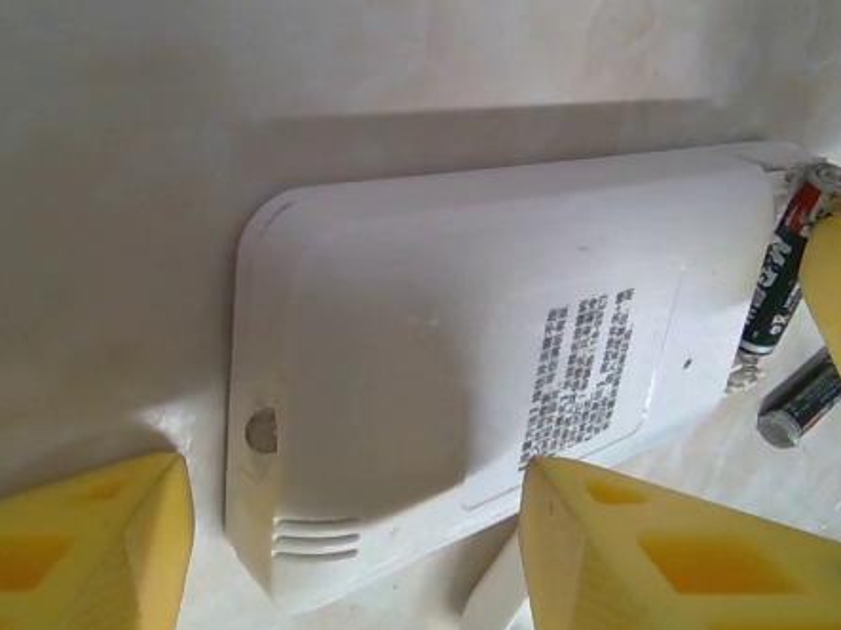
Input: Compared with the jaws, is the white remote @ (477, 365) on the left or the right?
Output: right
